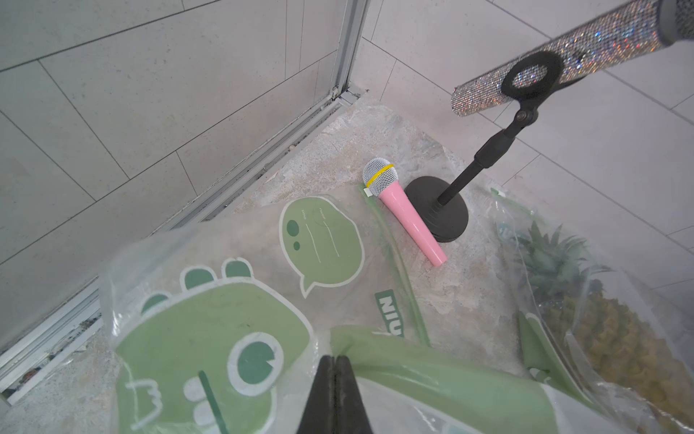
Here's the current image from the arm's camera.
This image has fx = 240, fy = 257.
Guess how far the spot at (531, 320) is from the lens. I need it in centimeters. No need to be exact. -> about 30 centimeters
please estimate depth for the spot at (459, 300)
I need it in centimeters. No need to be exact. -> about 34 centimeters
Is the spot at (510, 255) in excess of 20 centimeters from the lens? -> yep
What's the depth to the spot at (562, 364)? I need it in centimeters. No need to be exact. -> about 26 centimeters
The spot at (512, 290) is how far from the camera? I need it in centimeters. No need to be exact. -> about 35 centimeters
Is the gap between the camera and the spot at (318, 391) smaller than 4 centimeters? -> nope
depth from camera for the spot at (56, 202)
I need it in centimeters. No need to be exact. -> about 22 centimeters
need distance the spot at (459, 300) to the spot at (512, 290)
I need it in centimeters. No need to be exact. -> about 9 centimeters
